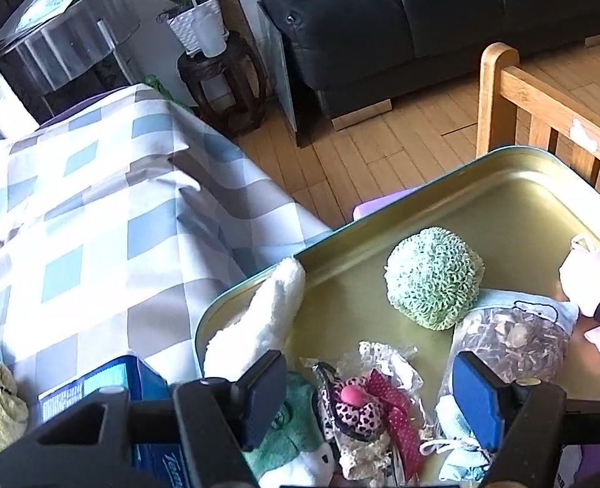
Let me check the distance from the surface at (6, 300) to the surface at (204, 17). Report lengths in cm. Round it.
81 cm
What is the distance between the camera and the surface at (547, 136)? Report lengths in cm. Round it.
32 cm
I want to know how far the surface at (328, 263) is from the tray at (516, 191). Report lengths in cm. Round it.
16 cm
